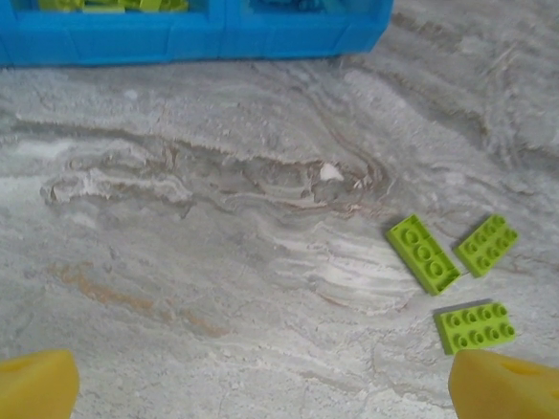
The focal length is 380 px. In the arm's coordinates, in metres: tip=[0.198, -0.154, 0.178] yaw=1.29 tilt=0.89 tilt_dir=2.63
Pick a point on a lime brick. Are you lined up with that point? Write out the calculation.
Lime brick: at (489, 243)
Spot straight below the gripper: (194, 384)
Offset right in the image: about 0.252 m
Offset up in the image: about 0.115 m
Image right, in the arm's axes = (cos(yaw), sin(yaw)) = (cos(1.29), sin(1.29)) = (0.277, 0.961)
Image up, in the arm's axes = (-sin(yaw), cos(yaw)) = (-0.961, 0.277)
Move = offset right * image right + offset up * image up = 0.252 * (0.277, 0.961) + 0.115 * (-0.961, 0.277) = (-0.041, 0.274) m
New position = tip + move = (0.198, -0.154) + (-0.041, 0.274) = (0.157, 0.120) m
Distance to move = sqrt((-0.041)^2 + 0.274^2) = 0.277 m
Lined up (within 0.02 m)? 0.277 >= 0.02, so no
